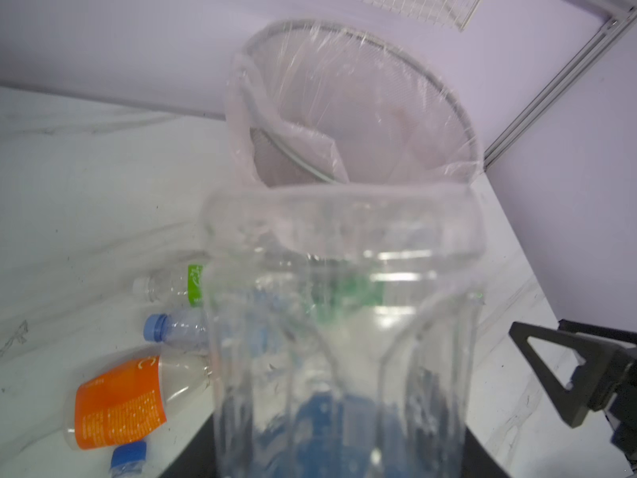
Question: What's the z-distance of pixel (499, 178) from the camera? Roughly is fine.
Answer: Close to 79cm.

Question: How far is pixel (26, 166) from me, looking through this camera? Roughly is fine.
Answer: Somewhere near 45cm.

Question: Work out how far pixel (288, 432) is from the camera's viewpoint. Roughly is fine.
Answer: It's about 7cm away.

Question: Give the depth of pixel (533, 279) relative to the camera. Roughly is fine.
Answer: That's 61cm.

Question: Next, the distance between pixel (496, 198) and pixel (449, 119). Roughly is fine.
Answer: I'd say 51cm.

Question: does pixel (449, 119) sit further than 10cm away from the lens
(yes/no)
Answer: Yes

